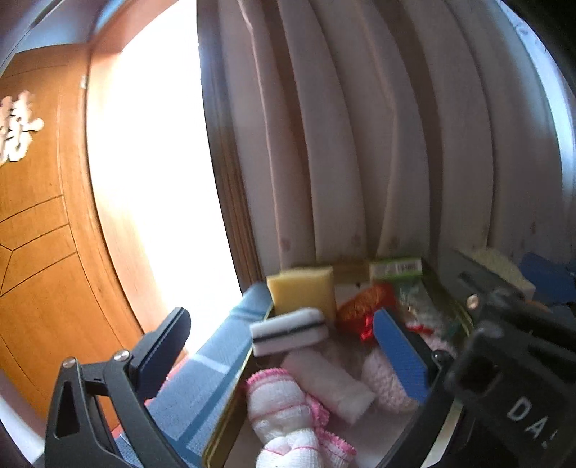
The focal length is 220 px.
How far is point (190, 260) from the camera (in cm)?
74.9
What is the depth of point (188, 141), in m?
0.537
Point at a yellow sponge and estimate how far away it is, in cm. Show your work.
Location: (297, 288)
Edges: (271, 296), (334, 293)
Size in the image = sqrt((334 - 271)^2 + (296 - 293)^2) = 63 px
Real size ≈ 6.6 cm
Depth = focal length * real size / size in the image = 220 * 6.6 / 63 = 23.0 cm
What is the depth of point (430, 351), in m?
0.063
